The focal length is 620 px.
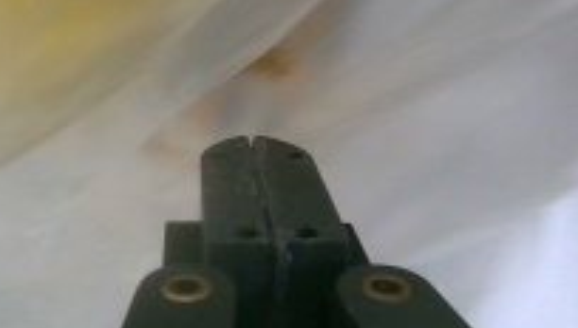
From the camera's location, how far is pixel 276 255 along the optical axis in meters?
0.077

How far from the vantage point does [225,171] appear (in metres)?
0.099

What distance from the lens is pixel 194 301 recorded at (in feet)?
0.220

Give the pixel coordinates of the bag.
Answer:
(18, 233)

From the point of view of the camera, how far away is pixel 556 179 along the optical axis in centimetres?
21.7

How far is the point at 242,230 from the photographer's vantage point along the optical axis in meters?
0.081

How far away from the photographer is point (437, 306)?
70 millimetres

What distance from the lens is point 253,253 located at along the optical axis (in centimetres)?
7.7

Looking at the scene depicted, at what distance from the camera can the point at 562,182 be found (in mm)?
217

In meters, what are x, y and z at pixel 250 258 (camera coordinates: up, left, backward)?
(-0.012, 0.005, -0.077)
